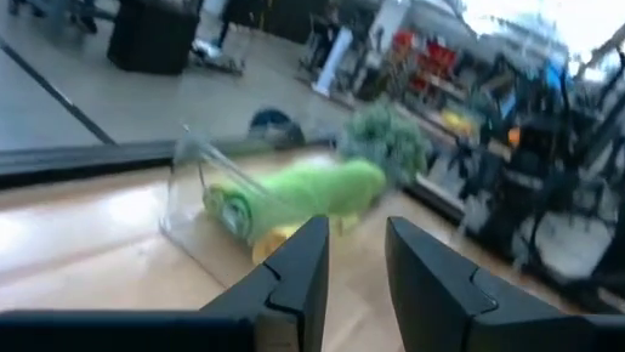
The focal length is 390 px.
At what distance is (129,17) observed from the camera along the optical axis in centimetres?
299.3

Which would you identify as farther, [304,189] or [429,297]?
[304,189]

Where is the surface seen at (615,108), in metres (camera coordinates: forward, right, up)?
(0.569, 0.461, 0.102)

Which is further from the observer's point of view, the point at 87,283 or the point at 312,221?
the point at 87,283

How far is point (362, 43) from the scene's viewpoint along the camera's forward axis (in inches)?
168.58

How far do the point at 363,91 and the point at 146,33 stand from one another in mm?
2228

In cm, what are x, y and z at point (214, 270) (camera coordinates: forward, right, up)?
(34.9, -8.5, -8.2)

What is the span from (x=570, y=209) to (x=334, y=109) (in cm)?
371.8

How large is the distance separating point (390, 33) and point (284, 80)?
1297 millimetres

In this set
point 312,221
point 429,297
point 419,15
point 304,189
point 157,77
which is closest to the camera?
point 429,297

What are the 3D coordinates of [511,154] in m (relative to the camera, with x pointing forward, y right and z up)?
(0.615, 0.320, 0.034)

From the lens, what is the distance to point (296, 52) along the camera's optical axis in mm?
4610

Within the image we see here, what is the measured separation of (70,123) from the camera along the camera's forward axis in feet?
7.171

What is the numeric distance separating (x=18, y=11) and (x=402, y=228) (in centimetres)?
416.1

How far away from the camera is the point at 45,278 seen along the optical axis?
27.4cm

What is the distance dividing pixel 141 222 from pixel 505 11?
4.311m

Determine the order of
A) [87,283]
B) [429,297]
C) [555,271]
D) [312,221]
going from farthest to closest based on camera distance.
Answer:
[555,271], [87,283], [312,221], [429,297]

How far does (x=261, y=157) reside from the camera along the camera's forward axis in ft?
1.939

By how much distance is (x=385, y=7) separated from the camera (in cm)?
431.9

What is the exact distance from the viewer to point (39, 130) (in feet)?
6.549

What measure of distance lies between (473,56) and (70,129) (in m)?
3.622

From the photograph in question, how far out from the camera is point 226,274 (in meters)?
0.349
